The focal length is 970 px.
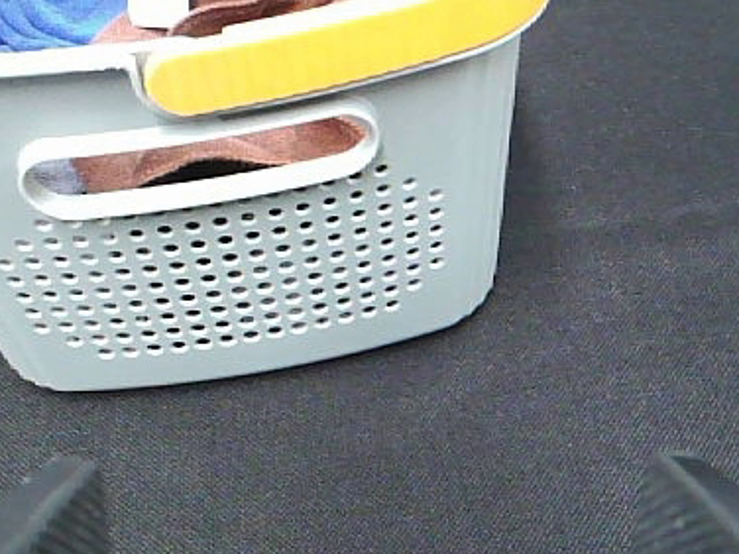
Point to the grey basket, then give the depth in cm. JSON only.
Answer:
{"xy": [258, 266], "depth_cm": 37.8}

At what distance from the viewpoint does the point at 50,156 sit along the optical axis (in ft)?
1.048

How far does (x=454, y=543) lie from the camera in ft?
1.259

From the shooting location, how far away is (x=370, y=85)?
0.320 meters

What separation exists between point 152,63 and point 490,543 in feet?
0.730

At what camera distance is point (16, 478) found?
415mm

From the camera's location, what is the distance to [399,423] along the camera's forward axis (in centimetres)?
42.0

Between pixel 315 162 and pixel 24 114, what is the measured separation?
0.097 meters

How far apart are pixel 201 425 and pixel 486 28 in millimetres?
215

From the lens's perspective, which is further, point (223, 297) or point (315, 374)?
point (315, 374)

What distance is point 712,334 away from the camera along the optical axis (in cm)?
44.1

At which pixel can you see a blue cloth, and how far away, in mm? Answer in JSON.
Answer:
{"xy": [42, 12], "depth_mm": 495}

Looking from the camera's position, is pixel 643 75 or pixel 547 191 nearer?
pixel 547 191

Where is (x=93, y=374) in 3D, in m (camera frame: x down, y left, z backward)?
(0.042, 0.120, -0.424)

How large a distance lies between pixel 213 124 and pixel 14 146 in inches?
2.58

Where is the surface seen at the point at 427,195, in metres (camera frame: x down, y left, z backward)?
(-0.031, -0.022, -0.373)

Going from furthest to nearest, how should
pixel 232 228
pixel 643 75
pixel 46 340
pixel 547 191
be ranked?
1. pixel 643 75
2. pixel 547 191
3. pixel 46 340
4. pixel 232 228

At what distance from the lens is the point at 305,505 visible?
398 mm

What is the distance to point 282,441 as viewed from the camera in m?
0.418
